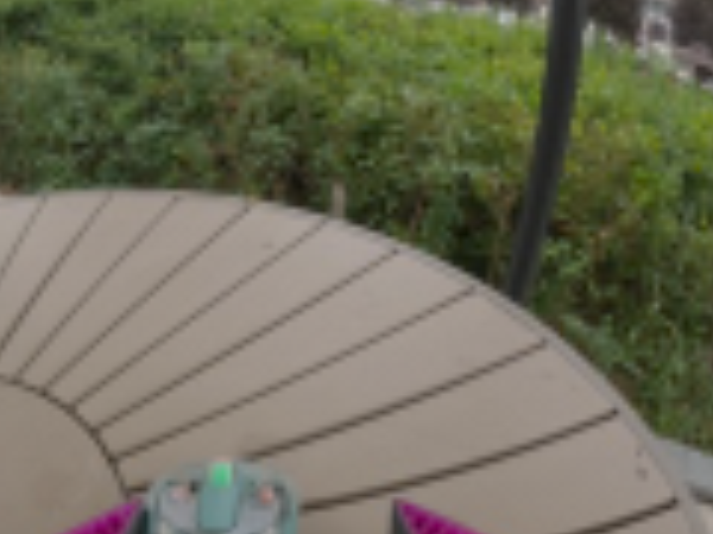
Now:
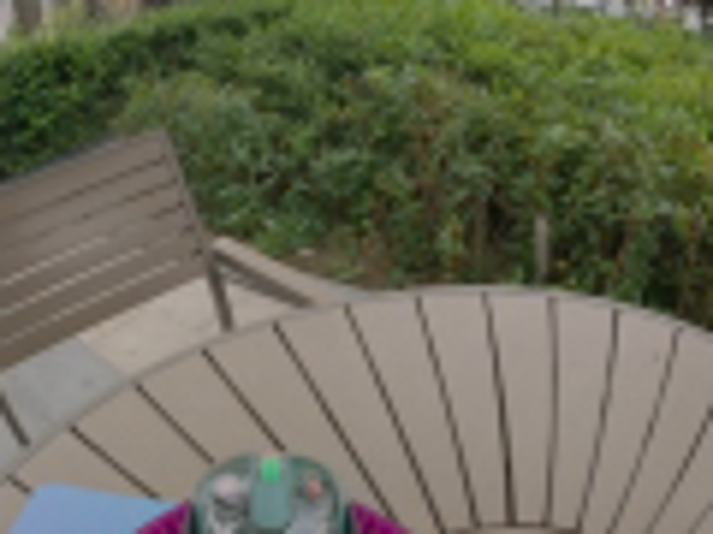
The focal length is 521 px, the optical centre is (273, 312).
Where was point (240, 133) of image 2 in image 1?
[62, 104]
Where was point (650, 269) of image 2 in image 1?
[450, 236]
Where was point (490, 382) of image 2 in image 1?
[57, 261]
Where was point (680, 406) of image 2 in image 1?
[276, 290]
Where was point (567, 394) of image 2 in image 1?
[130, 272]
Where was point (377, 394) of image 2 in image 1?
out of view
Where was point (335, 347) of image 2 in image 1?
out of view
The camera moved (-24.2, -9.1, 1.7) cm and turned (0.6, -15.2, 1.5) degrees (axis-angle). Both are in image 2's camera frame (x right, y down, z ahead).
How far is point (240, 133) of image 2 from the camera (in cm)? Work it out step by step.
Same point in image 1: (62, 104)
Lens distortion: too large to triangulate
Estimated depth: about 223.1 cm
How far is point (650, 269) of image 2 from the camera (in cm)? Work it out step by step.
Same point in image 1: (450, 236)
Lens distortion: too large to triangulate
Estimated depth: about 123.6 cm
